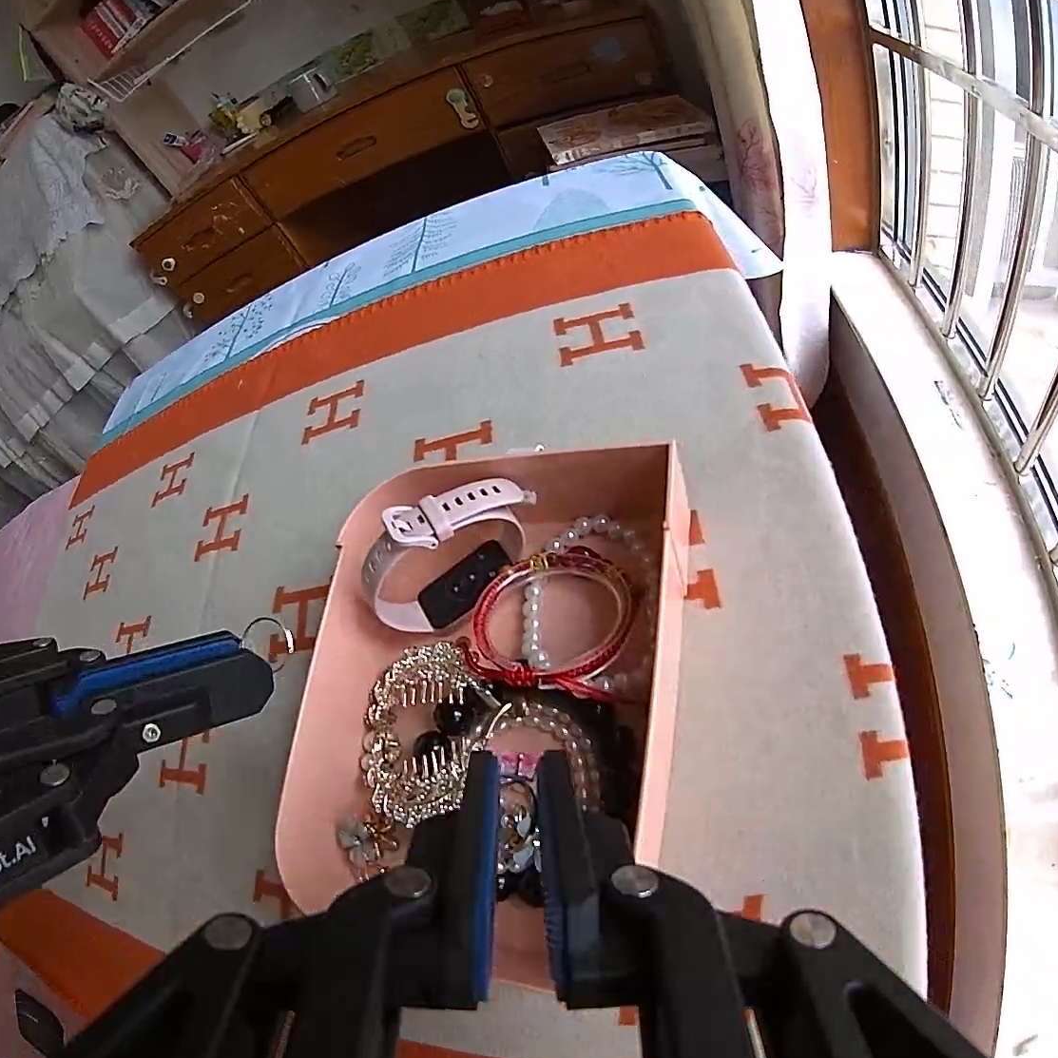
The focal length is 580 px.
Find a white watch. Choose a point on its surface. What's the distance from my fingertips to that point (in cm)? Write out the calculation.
Where the fingertips would meet: pixel (520, 776), depth ≈ 12.9 cm
White watch: pixel (426, 525), depth ≈ 20.4 cm
Forward = object depth − fingertip depth = 20.4 − 12.9 = 7.5 cm
Right of the fingertips ≈ -3.3 cm
Down from the fingertips ≈ -6.9 cm
Total distance = √(forward² + right² + down²) = √(7.5² + (-3.3)² + (-6.9)²) = 10.7 cm
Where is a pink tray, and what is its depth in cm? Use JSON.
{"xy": [632, 486], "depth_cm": 21.1}
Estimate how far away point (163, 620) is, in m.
0.340
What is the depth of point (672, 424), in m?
0.251
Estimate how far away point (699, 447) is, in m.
0.241
